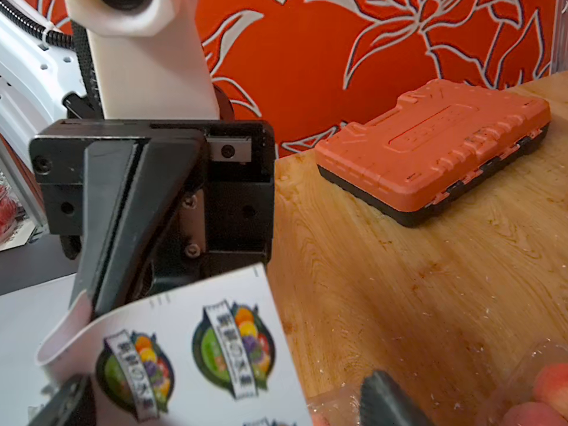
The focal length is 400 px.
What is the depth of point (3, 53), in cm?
35.1
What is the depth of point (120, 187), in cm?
13.4
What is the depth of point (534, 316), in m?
0.36
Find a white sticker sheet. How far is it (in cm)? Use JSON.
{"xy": [204, 422], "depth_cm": 8.5}
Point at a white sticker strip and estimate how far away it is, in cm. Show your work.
Position in the image: (118, 341)
Edges: (116, 333), (151, 419)
Size in pixels = √((151 - 116)² + (419 - 333)²) = 93 px
Actual size ≈ 1.9 cm
Depth = focal length · actual size / size in pixels = 400 · 1.9 / 93 = 8.2 cm
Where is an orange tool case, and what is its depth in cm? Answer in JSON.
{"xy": [409, 159], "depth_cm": 51.5}
